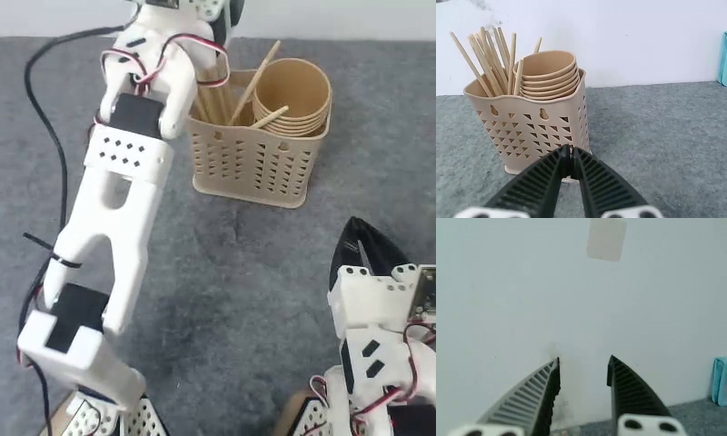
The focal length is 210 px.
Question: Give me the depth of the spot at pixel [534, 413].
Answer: 0.080 meters.

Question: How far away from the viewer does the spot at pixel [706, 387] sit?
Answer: 0.474 meters.

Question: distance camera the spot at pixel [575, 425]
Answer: 0.363 meters.

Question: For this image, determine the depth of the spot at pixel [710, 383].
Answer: 0.474 meters.

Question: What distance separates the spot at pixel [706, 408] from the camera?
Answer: 0.427 meters.

